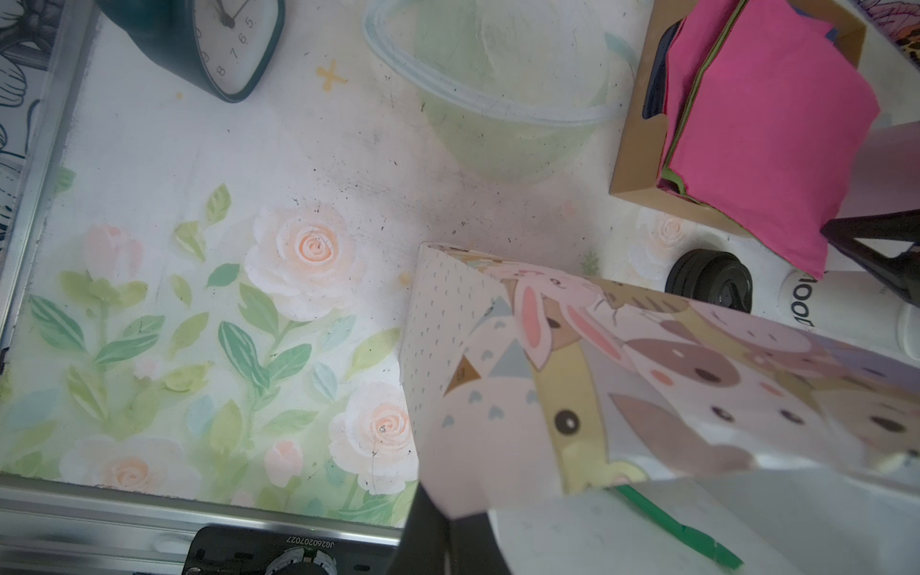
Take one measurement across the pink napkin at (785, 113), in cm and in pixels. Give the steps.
Physical size ≈ 20.0 cm
Edges: (743, 226), (818, 29)
Size in the image = √((818 - 743)² + (226 - 29)²) = 211 px
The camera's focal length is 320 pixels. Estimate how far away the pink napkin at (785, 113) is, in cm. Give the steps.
Depth = focal length · physical size / size in the image = 320 · 20.0 / 211 = 30.3 cm
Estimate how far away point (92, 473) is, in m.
0.259
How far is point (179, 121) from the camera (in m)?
0.242
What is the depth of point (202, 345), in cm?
26.6
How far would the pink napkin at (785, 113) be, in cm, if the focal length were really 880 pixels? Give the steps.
Depth = focal length · physical size / size in the image = 880 · 20.0 / 211 = 83.4 cm
